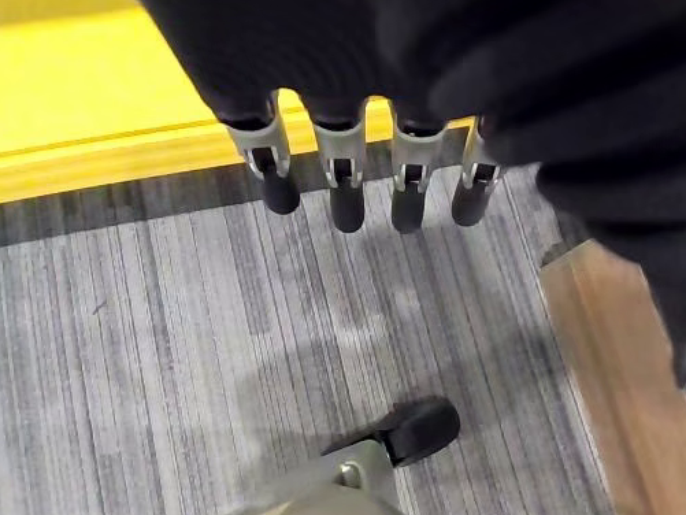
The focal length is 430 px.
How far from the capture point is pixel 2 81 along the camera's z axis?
44.8 cm

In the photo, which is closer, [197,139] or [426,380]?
[197,139]

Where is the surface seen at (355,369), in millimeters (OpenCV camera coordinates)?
(17, 155, 581)

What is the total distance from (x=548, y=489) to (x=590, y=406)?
0.140 metres

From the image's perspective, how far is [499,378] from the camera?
1.872 feet

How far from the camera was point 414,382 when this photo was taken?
0.573 metres

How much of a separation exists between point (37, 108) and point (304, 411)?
43.0 centimetres

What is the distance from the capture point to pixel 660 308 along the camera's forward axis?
0.351 feet

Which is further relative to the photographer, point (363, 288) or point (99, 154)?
point (363, 288)

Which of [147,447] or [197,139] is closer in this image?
[197,139]

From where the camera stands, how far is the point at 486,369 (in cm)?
57.5

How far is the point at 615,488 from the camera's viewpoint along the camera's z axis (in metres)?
0.557

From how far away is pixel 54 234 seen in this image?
64.2 centimetres

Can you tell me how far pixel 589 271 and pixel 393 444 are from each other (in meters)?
0.351

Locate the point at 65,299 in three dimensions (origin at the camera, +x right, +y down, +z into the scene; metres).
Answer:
(-0.375, 0.060, 0.619)

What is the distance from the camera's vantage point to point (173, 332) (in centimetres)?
60.4

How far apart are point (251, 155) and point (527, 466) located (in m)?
0.573
